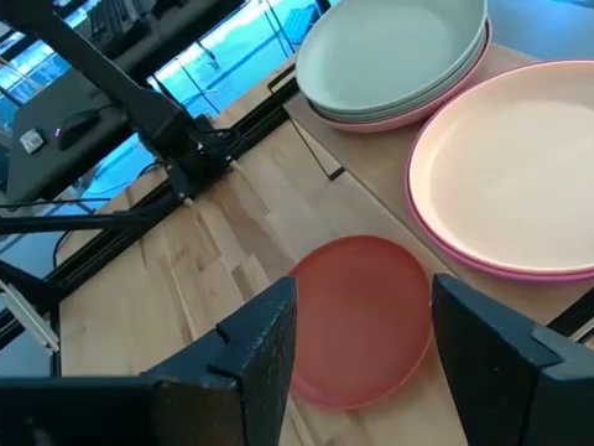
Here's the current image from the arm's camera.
The camera is separated from the light pink plate at [391, 124] by 14 inches.
Measured point to point, the light pink plate at [391, 124] and the magenta plate at [530, 276] are 7 inches apart.
Seen from the camera, the surface at [62, 340] lies at a depth of 27 inches.
The magenta plate at [530, 276] appears at a camera distance of 9 inches.
In camera coordinates, the surface at [556, 17] has a depth of 69 inches.
